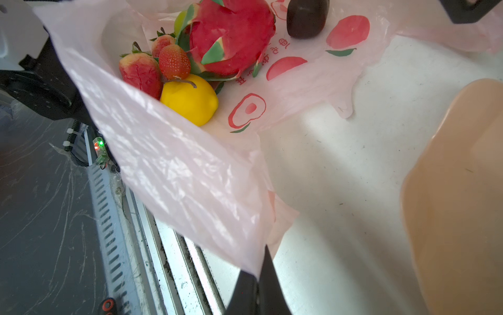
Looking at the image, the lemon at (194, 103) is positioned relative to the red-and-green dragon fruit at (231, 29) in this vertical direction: down.
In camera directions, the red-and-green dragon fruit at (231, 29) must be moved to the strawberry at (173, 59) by 7 centimeters left, 4 centimeters down and 1 centimeter back.
